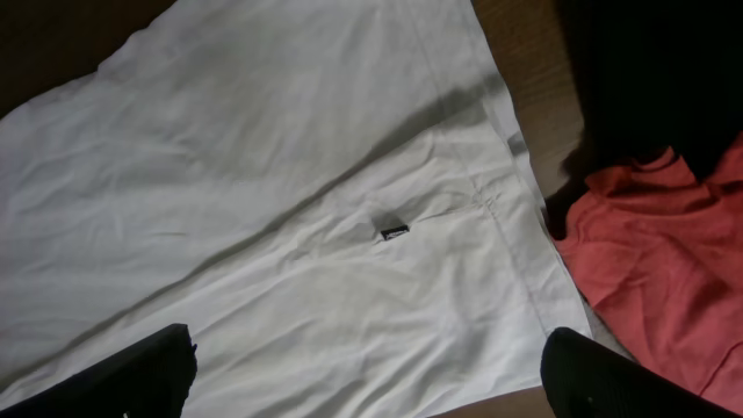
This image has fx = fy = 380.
axial distance tip to the red garment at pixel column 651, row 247:
11.5 centimetres.
the white fabric at pixel column 168, row 156 side relative to gripper (left/right):
Left.
the white fabric at pixel column 168, row 156 distance from viewpoint:
23.7 centimetres.
the red garment left/right of gripper:
Right.
